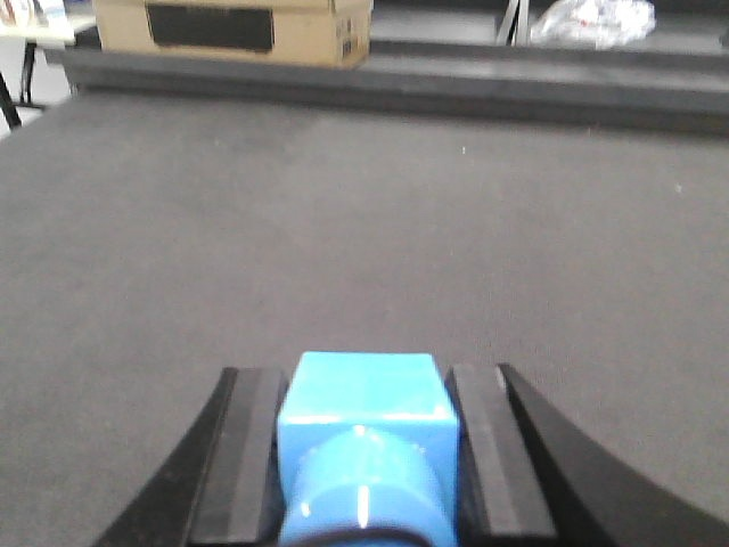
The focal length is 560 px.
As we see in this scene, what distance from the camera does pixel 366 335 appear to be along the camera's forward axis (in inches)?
23.57

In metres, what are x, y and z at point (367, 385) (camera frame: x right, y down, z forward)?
(0.001, 0.025, 0.107)

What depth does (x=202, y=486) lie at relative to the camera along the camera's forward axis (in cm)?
8.2

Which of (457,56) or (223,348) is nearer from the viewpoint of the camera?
(223,348)

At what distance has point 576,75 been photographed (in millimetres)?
1088

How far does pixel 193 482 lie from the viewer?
0.08 metres

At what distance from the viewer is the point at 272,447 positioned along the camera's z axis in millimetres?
92

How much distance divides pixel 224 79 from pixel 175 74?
103mm

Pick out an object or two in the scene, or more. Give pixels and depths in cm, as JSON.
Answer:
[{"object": "light blue block", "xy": [366, 394], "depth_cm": 10.4}]

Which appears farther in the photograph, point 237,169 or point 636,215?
point 237,169

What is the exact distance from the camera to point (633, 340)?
586mm

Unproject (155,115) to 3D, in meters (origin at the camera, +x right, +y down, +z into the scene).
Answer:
(-0.392, -0.262, 1.069)

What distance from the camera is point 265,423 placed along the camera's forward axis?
0.10 m

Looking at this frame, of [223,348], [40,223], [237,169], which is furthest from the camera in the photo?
[237,169]

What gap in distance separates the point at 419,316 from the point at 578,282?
0.640ft

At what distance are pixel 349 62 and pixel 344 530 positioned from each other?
111.4cm

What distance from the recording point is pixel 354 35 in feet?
3.64

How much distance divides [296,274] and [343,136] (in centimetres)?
38.0
